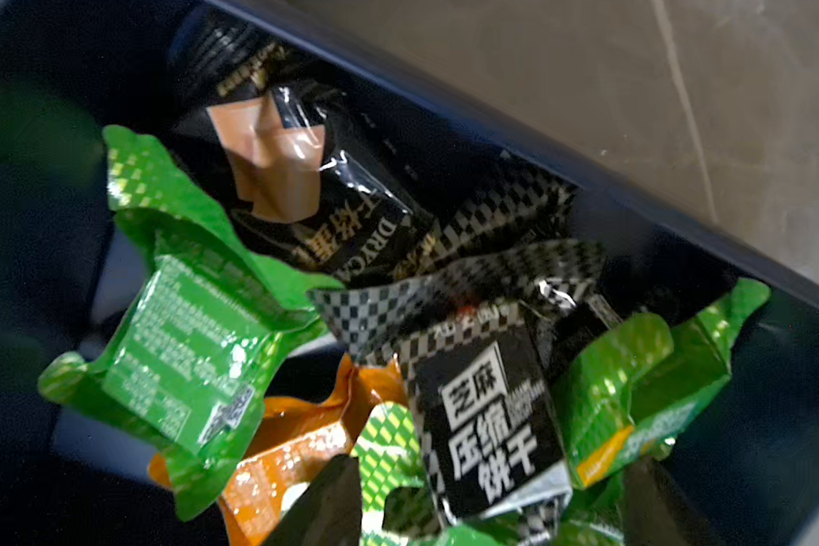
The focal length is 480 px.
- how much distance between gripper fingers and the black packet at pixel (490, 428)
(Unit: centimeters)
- 1.9 centimetres
